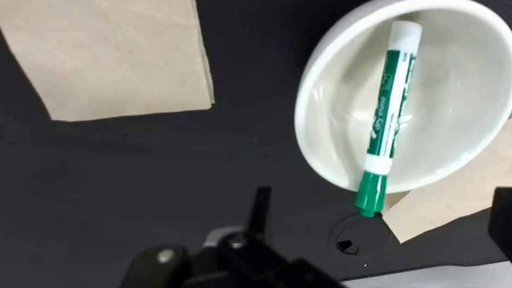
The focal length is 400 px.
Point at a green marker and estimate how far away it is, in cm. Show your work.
Position in the image: (405, 34)
Opposite edges: (366, 216), (408, 21)
Apparent size = sqrt((408 - 366)^2 + (216 - 21)^2) = 199 px
Physical size ≈ 11.6 cm
Depth = focal length * physical size / apparent size = 400 * 11.6 / 199 = 23.3 cm
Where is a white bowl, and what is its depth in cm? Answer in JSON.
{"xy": [466, 78], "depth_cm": 25.2}
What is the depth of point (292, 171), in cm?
32.7
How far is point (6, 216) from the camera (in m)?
0.31
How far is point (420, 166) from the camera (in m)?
0.26
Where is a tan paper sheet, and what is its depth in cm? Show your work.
Position in the image: (96, 15)
Opposite edges: (7, 40), (198, 23)
Apparent size = sqrt((198 - 7)^2 + (40 - 23)^2) = 192 px
Physical size ≈ 10.7 cm
Depth = focal length * physical size / apparent size = 400 * 10.7 / 192 = 22.3 cm
